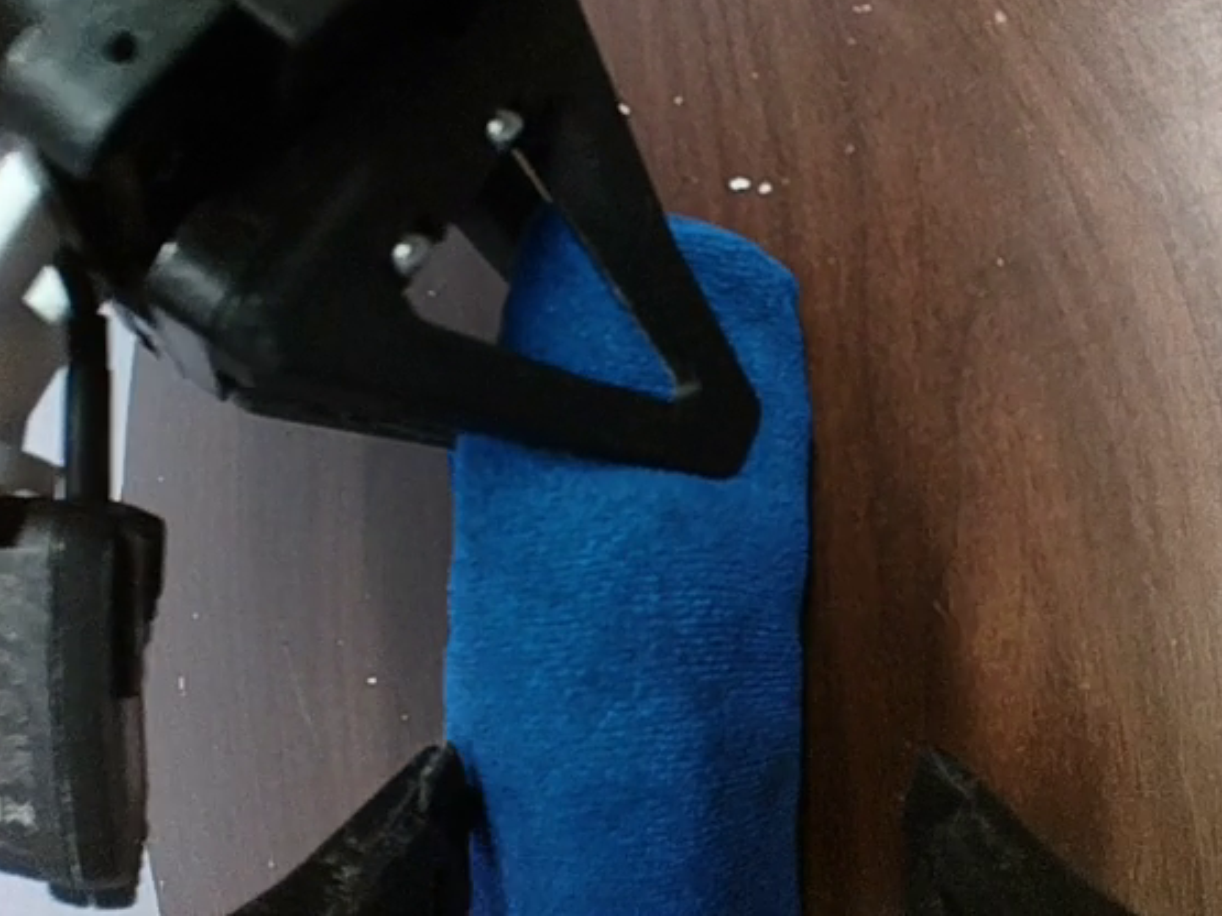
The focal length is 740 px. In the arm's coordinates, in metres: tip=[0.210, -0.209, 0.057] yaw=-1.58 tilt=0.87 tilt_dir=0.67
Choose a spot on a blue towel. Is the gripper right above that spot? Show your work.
Blue towel: pixel (626, 597)
Where the gripper would land: (698, 788)
Offset right in the picture ≈ -0.008 m
Offset up in the picture ≈ 0.028 m
Picture right, in the arm's axes = (cos(yaw), sin(yaw)) = (cos(-1.58), sin(-1.58)) = (-0.009, -1.000)
Picture up, in the arm's axes = (-sin(yaw), cos(yaw)) = (1.000, -0.009)
Move = offset right × picture right + offset up × picture up = -0.008 × (-0.009, -1.000) + 0.028 × (1.000, -0.009) = (0.028, 0.008) m
Target = tip + move = (0.210, -0.209) + (0.028, 0.008) = (0.238, -0.201) m
Length of the move = √(0.028² + 0.008²) = 0.029 m
Lined up (within 0.02 m)? 0.029 ≥ 0.02, so no
